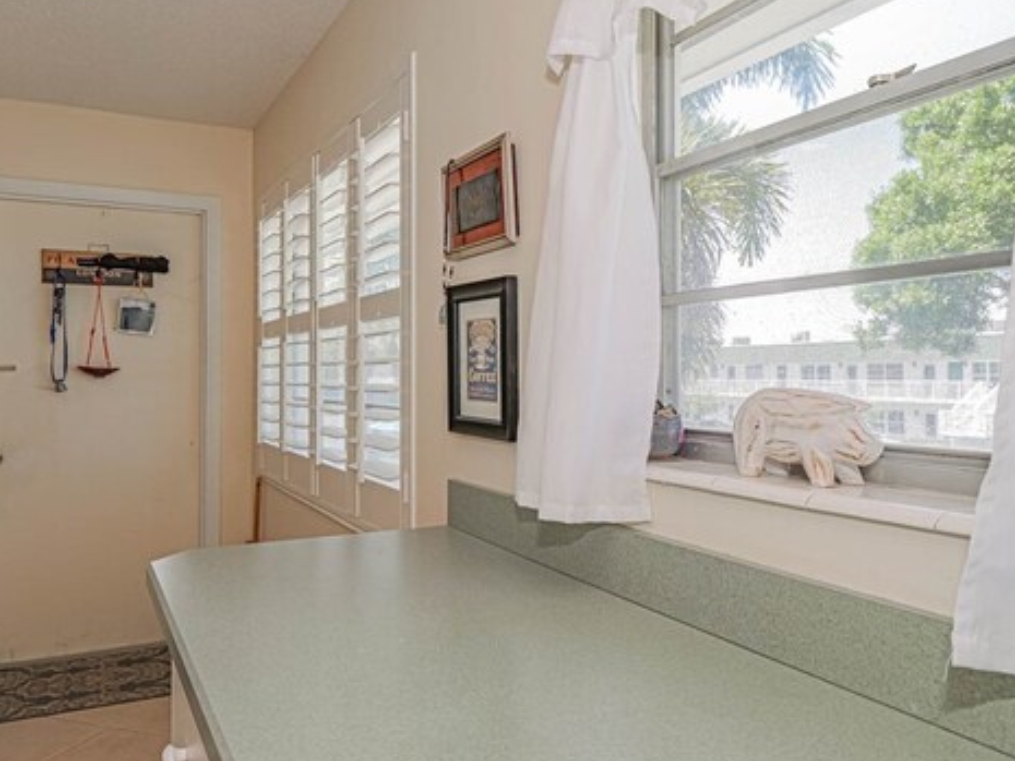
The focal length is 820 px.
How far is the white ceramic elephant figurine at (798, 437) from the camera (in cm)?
104.0
